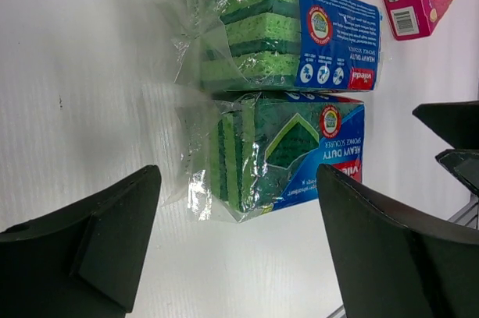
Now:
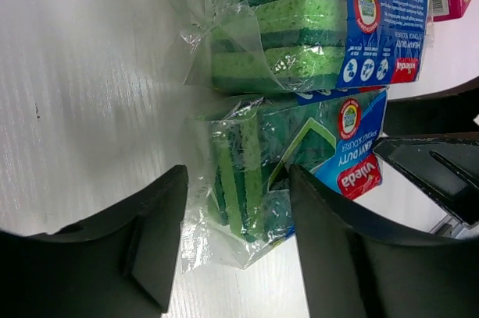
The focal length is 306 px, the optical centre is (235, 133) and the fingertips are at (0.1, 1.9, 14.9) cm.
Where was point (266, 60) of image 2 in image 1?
[234, 61]
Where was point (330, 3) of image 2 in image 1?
[288, 20]
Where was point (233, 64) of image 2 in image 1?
[215, 69]
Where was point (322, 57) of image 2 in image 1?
[282, 61]
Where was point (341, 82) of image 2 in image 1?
[299, 82]
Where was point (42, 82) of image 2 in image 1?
[65, 79]
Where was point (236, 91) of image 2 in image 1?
[217, 89]
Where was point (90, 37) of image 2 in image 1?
[102, 46]
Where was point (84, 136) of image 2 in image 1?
[95, 123]
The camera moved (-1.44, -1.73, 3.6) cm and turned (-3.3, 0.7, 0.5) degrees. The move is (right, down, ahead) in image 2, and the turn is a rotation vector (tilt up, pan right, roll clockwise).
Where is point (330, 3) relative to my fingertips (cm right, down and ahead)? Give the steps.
In image 1: (288, 20)
Lens distortion: small
Without the rotation = (288, 20) rotated by (3.3, -0.7, -0.5) degrees = (284, -1)
Parallax in x = 284 - 330 = -46 px
Pixels from centre = 284 - 235 = 49 px
Depth = (focal length · move right - pixels from centre · move ahead) / parallax = (306 · (-1.44) - 49 · 3.6) / (-46) = (-440.64 - 176.4) / (-46) = -617.04 / (-46) = 13.4 cm
Right of the camera = (x - centre x) · depth / focal length = (330 - 235) · 13.4 / 306 = 4.2 cm
Down from the camera = (y - centre y) · depth / focal length = (3 - 133) · 13.4 / 306 = -5.7 cm
Offset = (right, down, depth) - fingertips = (4.2, -5.7, 13.4) - (0.1, 1.9, 14.9) = (4.1, -7.6, -1.5) cm
Would the fingertips close on that exact spot? no
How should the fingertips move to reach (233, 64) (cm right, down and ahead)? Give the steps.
In image 1: (215, 69)
Lens distortion: small
Without the rotation = (215, 69) rotated by (3.3, -0.7, -0.5) degrees = (210, 50)
Parallax in x = 210 - 233 = -23 px
Pixels from centre = 210 - 235 = -25 px
Depth = (focal length · move right - pixels from centre · move ahead) / parallax = (306 · (-1.44) - (-25) · 3.6) / (-23) = (-440.64 - (-90)) / (-23) = -350.64 / (-23) = 15.2 cm
Right of the camera = (x - centre x) · depth / focal length = (233 - 235) · 15.2 / 306 = -0.1 cm
Down from the camera = (y - centre y) · depth / focal length = (64 - 133) · 15.2 / 306 = -3.4 cm
Offset = (right, down, depth) - fingertips = (-0.1, -3.4, 15.2) - (0.1, 1.9, 14.9) = (-0.2, -5.3, 0.3) cm
Would the fingertips close on that exact spot? no
